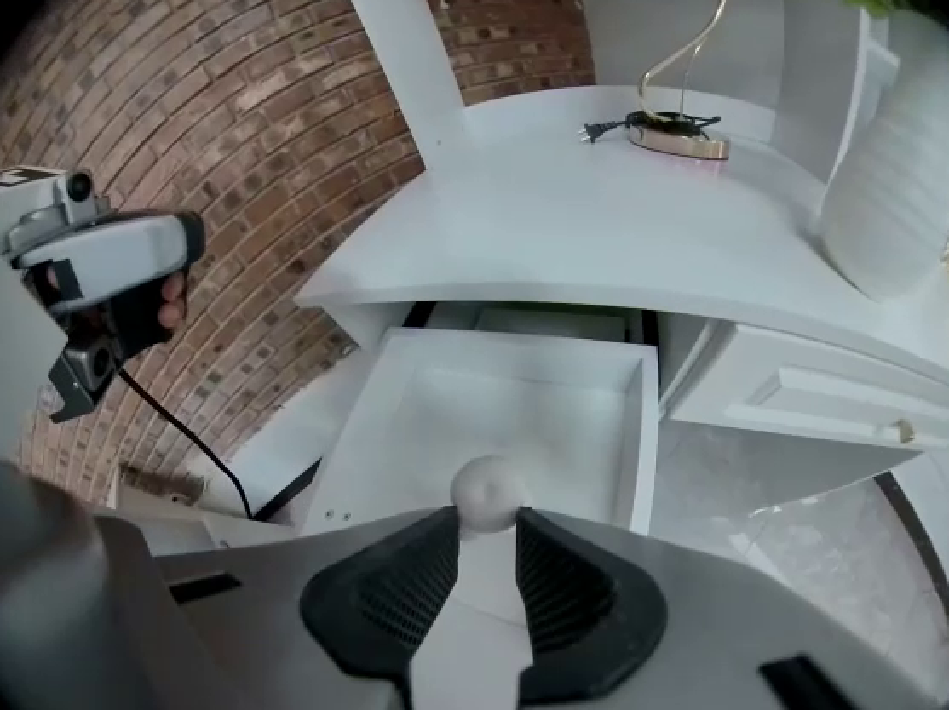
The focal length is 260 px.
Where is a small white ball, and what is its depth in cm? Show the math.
Location: (488, 492)
Edges: (479, 457), (497, 531)
Size in pixels = √((497 - 479)² + (531 - 457)²) = 76 px
Real size ≈ 3.5 cm
Distance = focal length · real size / size in pixels = 260 · 3.5 / 76 = 12.0 cm
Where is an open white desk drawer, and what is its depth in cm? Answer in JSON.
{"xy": [641, 436], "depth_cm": 19.9}
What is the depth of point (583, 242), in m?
0.161
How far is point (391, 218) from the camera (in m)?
0.290
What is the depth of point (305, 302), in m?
0.250
